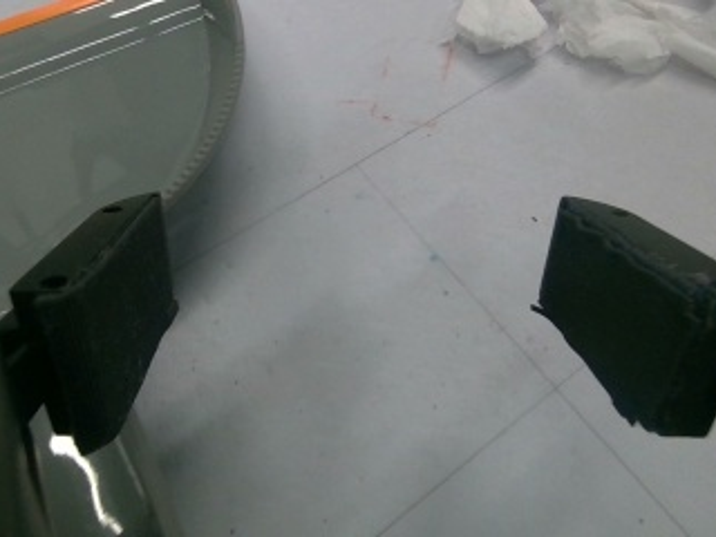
> So how far is the dustpan at <23, 144> from pixel <585, 354>?
18.7 cm
> whats closer to the camera pixel <520, 435> or the dustpan at <23, 144>
pixel <520, 435>
> What's the distance to pixel <609, 359> from the camera position?
8.8 cm
> How far is pixel <509, 406> from pixel <520, 435>?
0.8 cm
